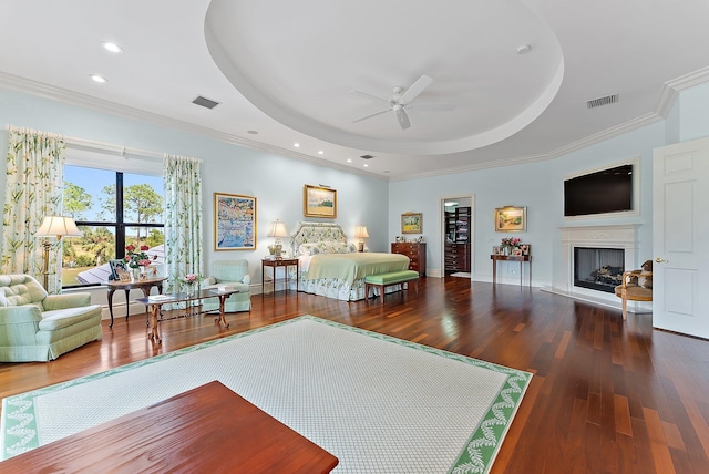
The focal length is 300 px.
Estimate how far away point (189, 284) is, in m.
4.094
